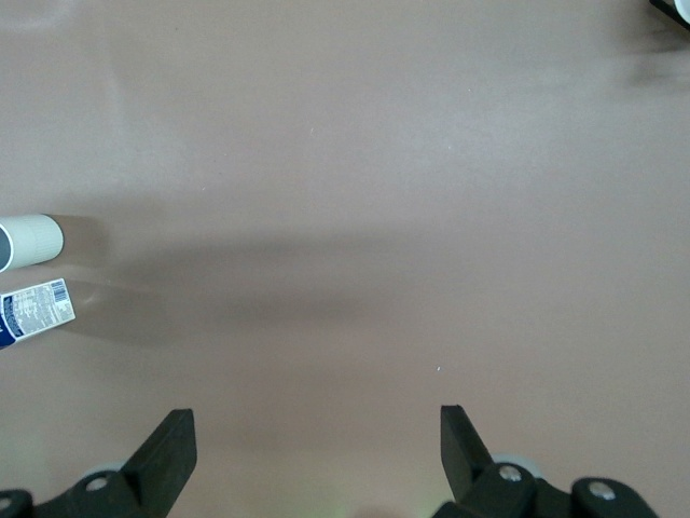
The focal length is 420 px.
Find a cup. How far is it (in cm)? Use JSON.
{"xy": [32, 240], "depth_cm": 60.6}
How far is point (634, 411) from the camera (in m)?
0.603
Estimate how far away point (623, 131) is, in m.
0.533
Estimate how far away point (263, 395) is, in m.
0.684
